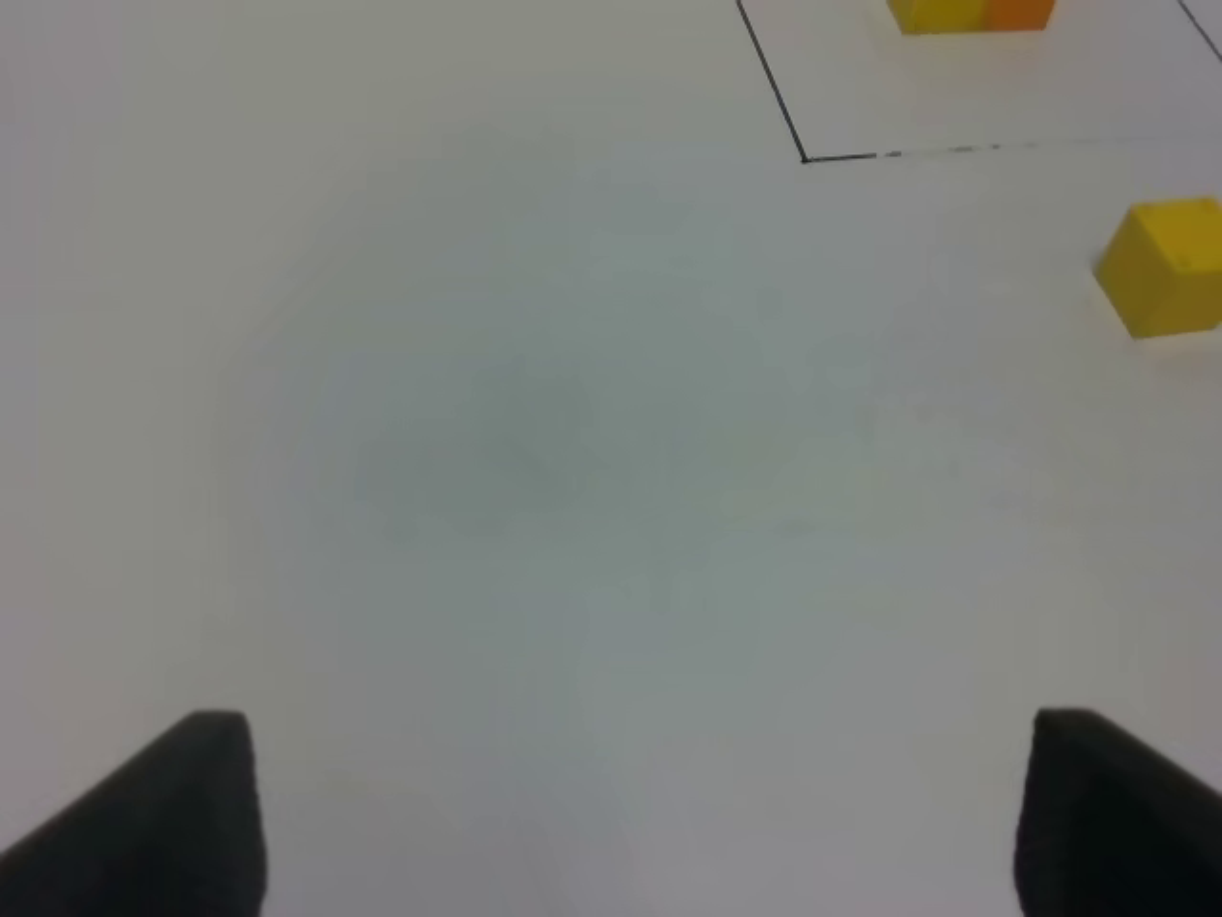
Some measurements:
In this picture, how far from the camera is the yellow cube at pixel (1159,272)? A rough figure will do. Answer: Approximately 44 cm
